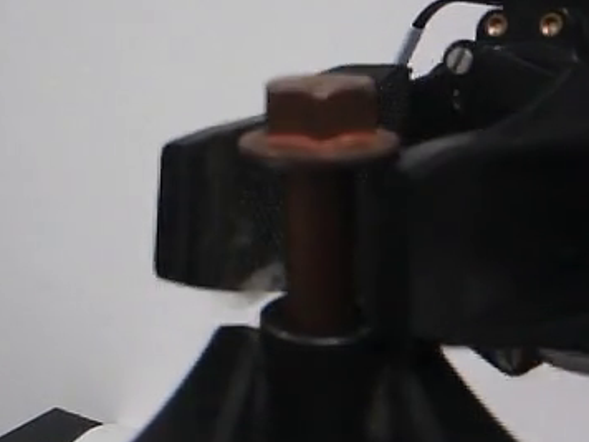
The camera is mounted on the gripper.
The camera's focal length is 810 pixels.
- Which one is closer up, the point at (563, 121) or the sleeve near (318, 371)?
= sleeve near (318, 371)
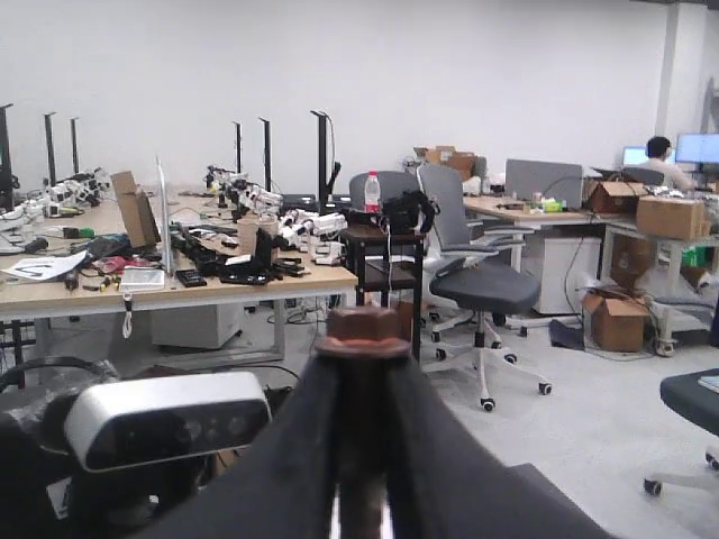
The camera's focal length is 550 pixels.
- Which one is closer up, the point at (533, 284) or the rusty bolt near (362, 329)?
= rusty bolt near (362, 329)
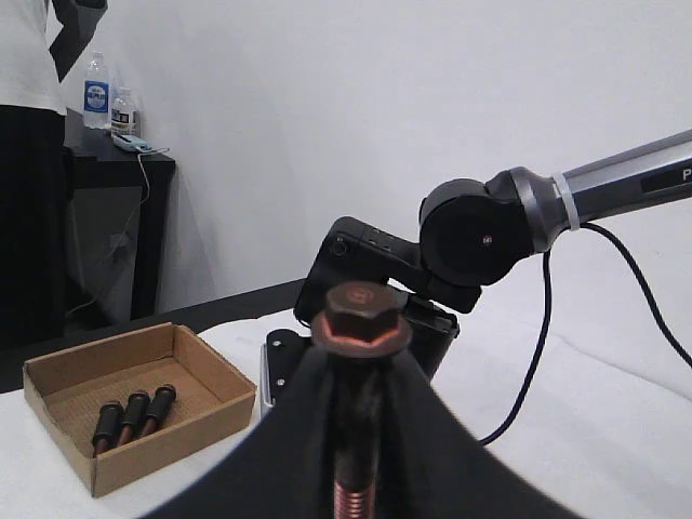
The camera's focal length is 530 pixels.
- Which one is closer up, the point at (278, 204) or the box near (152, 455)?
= box near (152, 455)
